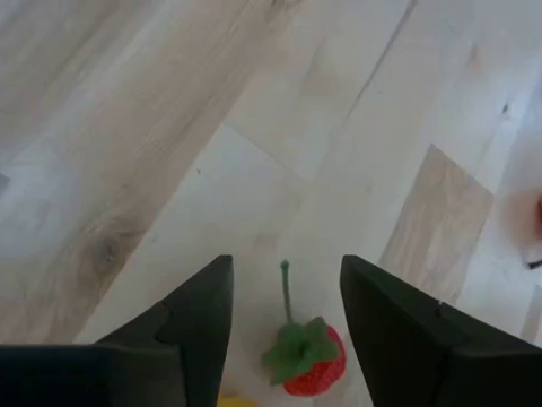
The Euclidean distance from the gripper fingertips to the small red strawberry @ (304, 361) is 3.7 cm.
